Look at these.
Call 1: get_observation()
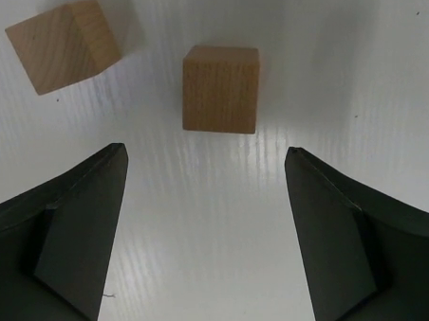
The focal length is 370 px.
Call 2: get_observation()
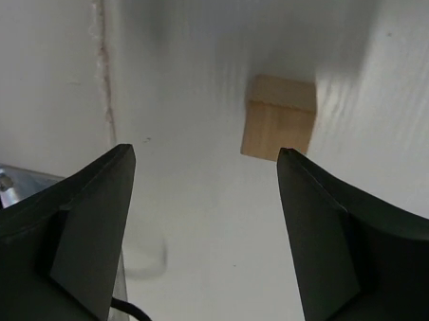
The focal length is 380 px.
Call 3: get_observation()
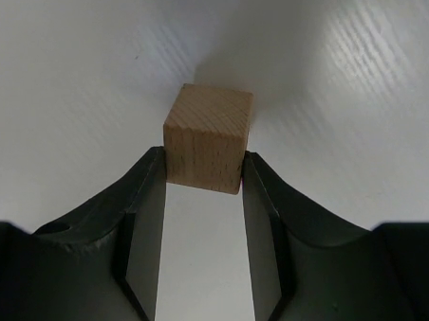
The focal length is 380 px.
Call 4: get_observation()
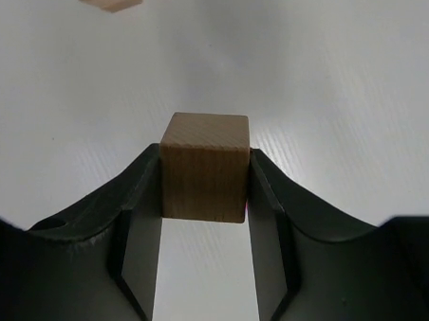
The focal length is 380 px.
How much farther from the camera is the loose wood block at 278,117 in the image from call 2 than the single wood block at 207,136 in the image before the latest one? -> 2.8 centimetres
